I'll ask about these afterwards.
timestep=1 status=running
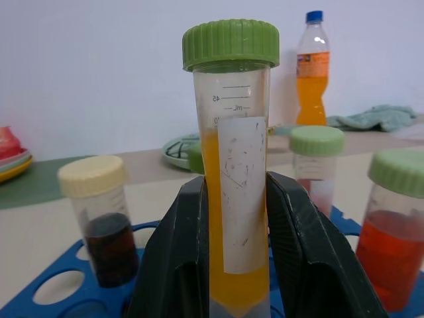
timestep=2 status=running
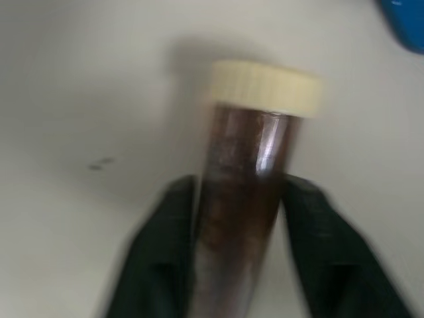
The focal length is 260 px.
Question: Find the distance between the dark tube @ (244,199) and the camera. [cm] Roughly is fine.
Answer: 8 centimeters

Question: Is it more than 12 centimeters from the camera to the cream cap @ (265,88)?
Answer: nope

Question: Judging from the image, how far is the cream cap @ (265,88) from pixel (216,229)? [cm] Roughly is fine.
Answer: 5 centimeters

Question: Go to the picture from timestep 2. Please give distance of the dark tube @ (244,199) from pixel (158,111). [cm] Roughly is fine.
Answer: 4 centimeters

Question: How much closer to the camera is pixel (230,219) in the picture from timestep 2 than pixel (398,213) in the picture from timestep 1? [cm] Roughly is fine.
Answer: 3 centimeters

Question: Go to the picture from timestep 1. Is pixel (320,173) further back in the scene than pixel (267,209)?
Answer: yep

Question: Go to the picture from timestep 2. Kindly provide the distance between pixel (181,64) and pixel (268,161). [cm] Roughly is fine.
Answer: 5 centimeters

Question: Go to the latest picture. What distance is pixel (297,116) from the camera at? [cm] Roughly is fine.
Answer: 8 centimeters

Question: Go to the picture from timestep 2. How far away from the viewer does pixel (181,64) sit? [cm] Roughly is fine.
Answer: 9 centimeters

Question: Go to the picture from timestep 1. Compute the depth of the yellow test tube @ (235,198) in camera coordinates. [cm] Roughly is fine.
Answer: 9 centimeters

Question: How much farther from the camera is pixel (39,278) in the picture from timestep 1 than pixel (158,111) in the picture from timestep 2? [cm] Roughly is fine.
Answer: 7 centimeters

